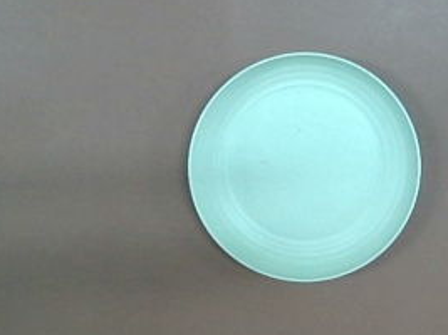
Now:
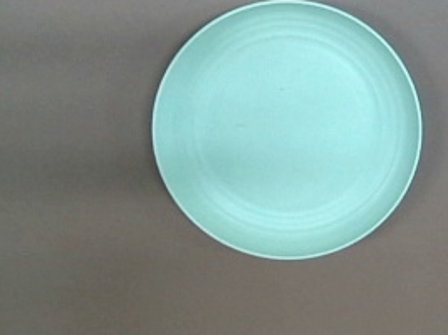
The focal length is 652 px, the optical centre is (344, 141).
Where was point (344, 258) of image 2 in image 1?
[355, 284]
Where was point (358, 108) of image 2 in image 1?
[365, 146]
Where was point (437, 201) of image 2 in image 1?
[436, 231]
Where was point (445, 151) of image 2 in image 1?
[442, 185]
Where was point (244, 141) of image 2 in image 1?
[266, 176]
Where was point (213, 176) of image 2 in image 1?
[239, 207]
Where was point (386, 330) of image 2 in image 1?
out of view
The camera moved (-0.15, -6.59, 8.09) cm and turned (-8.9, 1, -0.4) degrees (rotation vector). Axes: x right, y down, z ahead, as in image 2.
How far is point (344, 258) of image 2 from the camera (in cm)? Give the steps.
In image 1: (355, 284)
Lens distortion: small
With the camera's turn undone = (355, 284) rotated by (8.9, -1, 0.4) degrees = (343, 181)
Disparity in y = 181 - 258 = -77 px
Pixels from centre = 181 - 141 = 40 px
Depth = (focal length * move down - pixels from centre * move ahead) / disparity = (652 * (-6.59) - 40 * 8.09) / (-77) = (-4296.68 - 323.6) / (-77) = -4620.28 / (-77) = 60.0 cm
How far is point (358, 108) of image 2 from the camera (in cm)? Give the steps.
In image 1: (365, 146)
Lens distortion: small
With the camera's turn undone = (365, 146) rotated by (8.9, -1, 0.4) degrees = (354, 44)
Disparity in y = 44 - 108 = -64 px
Pixels from centre = 44 - 141 = -97 px
Depth = (focal length * move down - pixels from centre * move ahead) / disparity = (652 * (-6.59) - (-97) * 8.09) / (-64) = (-4296.68 - (-784.73)) / (-64) = -3511.95 / (-64) = 54.9 cm
